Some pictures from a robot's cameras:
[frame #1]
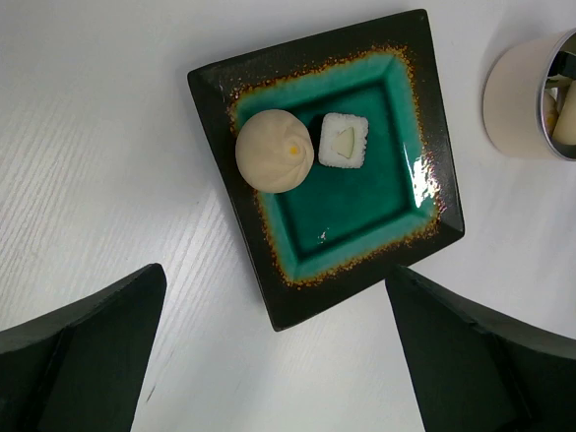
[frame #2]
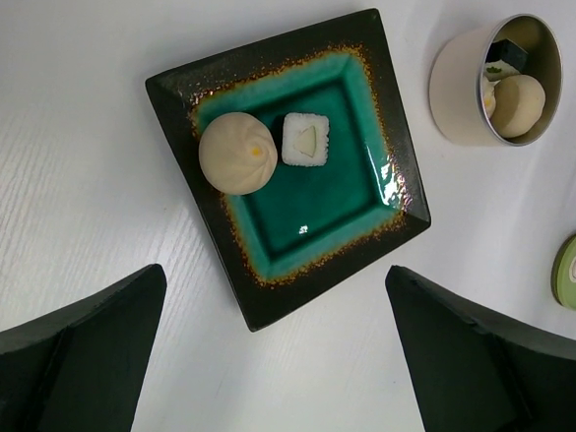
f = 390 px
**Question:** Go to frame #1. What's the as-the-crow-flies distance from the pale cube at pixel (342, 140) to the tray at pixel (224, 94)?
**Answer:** 9 centimetres

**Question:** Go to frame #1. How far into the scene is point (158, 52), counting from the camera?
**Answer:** 26 centimetres

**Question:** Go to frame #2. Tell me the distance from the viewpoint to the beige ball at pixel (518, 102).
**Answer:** 36 centimetres

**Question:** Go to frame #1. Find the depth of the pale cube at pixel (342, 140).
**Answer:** 29 centimetres

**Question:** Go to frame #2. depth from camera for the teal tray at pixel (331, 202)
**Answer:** 34 centimetres

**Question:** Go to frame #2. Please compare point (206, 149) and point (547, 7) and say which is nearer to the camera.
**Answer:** point (206, 149)

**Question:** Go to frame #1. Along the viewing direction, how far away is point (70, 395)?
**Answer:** 8 centimetres

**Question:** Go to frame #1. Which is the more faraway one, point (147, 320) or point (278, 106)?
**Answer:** point (278, 106)

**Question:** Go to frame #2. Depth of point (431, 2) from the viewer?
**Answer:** 37 centimetres

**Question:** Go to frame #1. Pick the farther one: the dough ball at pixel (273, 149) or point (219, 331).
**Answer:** point (219, 331)

